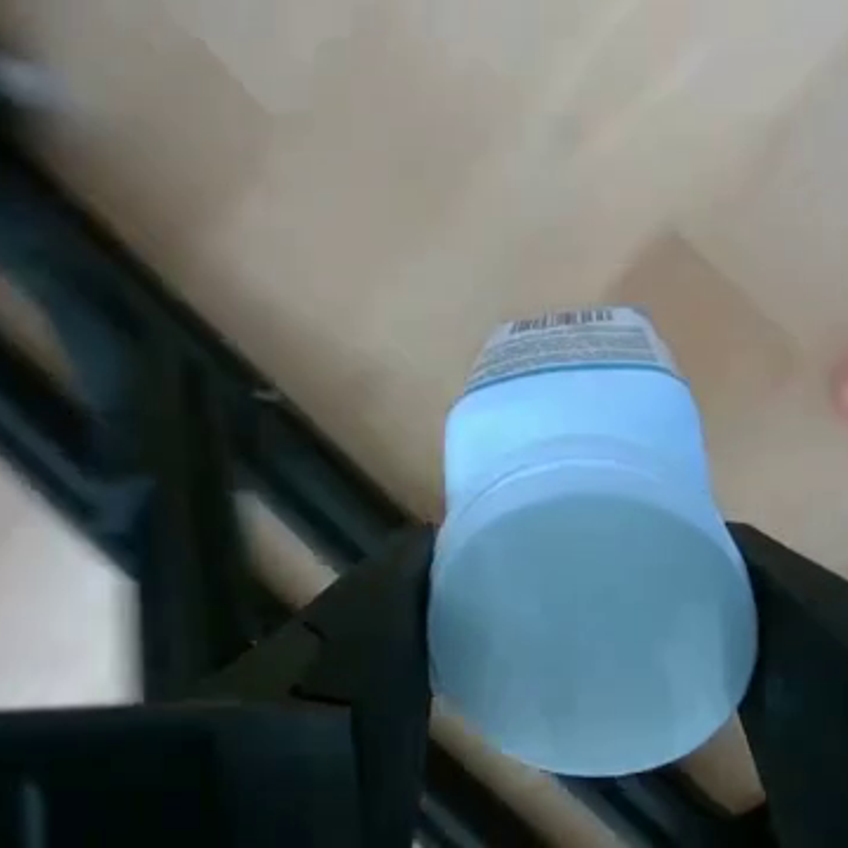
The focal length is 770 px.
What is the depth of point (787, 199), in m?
0.180
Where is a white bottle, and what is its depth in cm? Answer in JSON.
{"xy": [587, 566], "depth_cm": 8.5}
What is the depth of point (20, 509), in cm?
25.8
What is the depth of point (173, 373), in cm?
19.8
